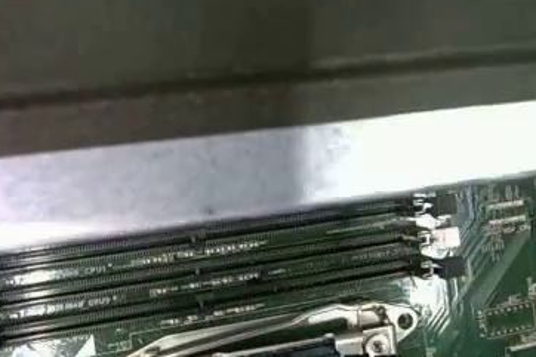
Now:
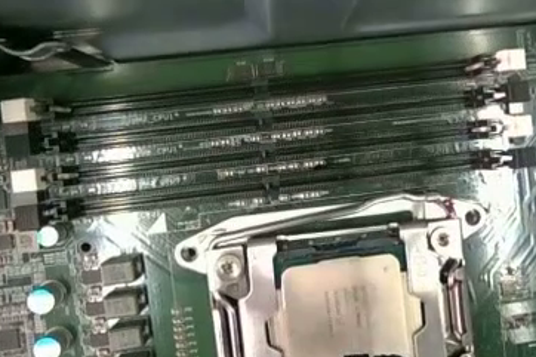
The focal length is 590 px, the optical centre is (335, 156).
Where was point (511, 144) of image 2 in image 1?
[440, 255]
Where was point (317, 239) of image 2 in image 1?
[253, 354]
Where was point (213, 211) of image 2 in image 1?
[146, 330]
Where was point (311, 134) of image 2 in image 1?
[245, 247]
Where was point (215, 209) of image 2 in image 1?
[147, 328]
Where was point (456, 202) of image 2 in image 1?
[389, 307]
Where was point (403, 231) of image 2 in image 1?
[338, 341]
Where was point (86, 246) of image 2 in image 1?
out of view
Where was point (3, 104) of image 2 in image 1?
out of view
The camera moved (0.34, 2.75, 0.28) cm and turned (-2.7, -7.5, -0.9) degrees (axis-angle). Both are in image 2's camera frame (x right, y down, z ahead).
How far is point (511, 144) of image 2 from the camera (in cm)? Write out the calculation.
In image 1: (440, 255)
Lens distortion: small
With the camera's turn undone = (440, 255) rotated by (2.7, 7.5, 0.9) degrees = (520, 232)
Shift in y = 232 - 144 = 88 px
Pixels from centre = 232 - 156 = 76 px
Depth = (focal length · move down - pixels from centre · move ahead) / shift = (590 · 2.75 - 76 · 0.28) / 88 = (1622.5 - 21.28) / 88 = 1601.22 / 88 = 18.2 cm
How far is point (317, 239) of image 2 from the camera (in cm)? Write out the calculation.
In image 1: (253, 354)
Lens distortion: small
With the camera's turn undone = (253, 354) rotated by (2.7, 7.5, 0.9) degrees = (329, 321)
Shift in y = 321 - 239 = 82 px
Pixels from centre = 321 - 156 = 165 px
Depth = (focal length · move down - pixels from centre · move ahead) / shift = (590 · 2.75 - 165 · 0.28) / 82 = (1622.5 - 46.2) / 82 = 1576.3 / 82 = 19.2 cm
